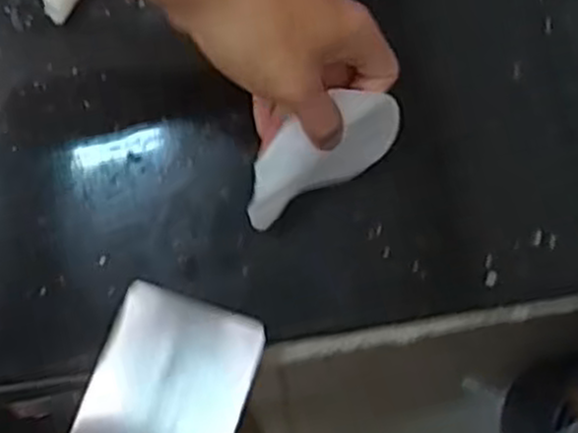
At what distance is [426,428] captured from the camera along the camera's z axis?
4.559ft

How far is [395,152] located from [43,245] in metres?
0.228

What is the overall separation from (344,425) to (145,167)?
1.017m

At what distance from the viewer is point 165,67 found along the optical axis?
19.45 inches

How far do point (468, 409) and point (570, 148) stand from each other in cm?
96.7

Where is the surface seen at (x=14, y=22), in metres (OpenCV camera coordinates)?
(-0.178, -0.125, 0.484)

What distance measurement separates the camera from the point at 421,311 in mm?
496

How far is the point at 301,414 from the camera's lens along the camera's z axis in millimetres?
1427

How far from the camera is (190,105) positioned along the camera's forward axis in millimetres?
494

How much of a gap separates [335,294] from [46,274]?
0.178 meters

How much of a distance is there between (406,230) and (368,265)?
3.2 centimetres

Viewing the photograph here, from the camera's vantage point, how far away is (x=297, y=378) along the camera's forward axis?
1.449 m

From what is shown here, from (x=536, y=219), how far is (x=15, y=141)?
327 millimetres

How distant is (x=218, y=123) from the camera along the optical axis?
0.490 m

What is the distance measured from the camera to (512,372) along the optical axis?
1393 millimetres

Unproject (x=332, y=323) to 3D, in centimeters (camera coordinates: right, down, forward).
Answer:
(2.5, 6.3, 48.7)

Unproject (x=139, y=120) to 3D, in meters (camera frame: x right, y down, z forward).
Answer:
(-0.096, -0.062, 0.494)

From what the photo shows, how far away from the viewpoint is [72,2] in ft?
1.581
